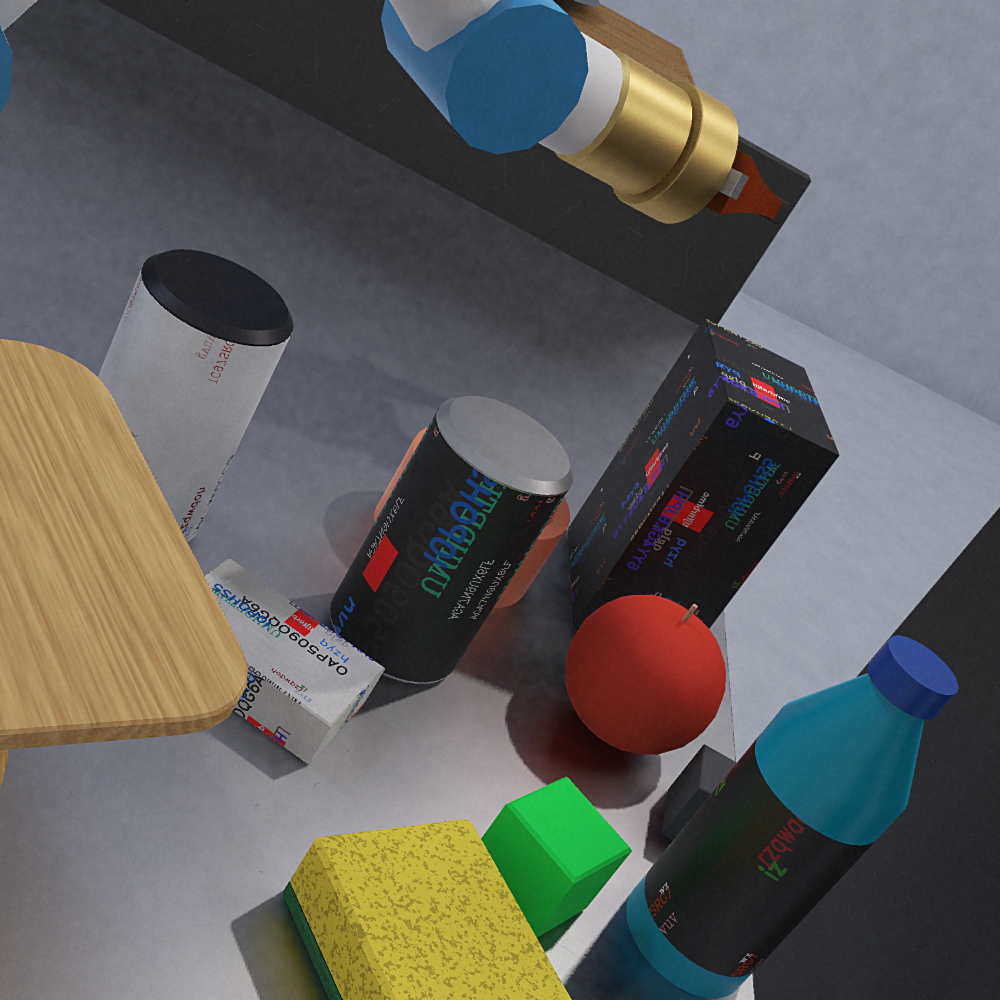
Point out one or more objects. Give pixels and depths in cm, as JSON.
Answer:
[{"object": "box", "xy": [291, 665], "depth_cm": 54.8}, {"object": "bottle", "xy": [787, 822], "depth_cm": 50.2}]

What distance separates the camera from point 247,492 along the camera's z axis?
2.208 feet

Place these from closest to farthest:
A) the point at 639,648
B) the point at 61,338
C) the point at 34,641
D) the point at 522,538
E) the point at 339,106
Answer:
the point at 34,641, the point at 522,538, the point at 639,648, the point at 61,338, the point at 339,106

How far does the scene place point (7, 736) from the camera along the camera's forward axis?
0.35m

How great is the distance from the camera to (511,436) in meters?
0.58

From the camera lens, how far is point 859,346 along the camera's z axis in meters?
3.98

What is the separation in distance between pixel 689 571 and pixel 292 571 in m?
0.21

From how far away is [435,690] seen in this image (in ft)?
2.04

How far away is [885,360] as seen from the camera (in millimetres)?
4001

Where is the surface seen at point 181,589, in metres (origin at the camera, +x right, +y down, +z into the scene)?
(-0.101, 0.028, 0.426)

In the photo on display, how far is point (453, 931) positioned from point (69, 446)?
21.2 centimetres

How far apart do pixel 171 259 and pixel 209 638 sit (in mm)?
207

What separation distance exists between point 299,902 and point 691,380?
0.35 meters

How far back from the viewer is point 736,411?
0.65 m

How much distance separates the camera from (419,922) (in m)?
0.46

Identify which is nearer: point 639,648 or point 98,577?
point 98,577

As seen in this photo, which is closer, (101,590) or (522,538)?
(101,590)

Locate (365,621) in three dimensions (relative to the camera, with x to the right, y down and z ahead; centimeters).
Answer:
(-6.0, 5.4, 59.8)
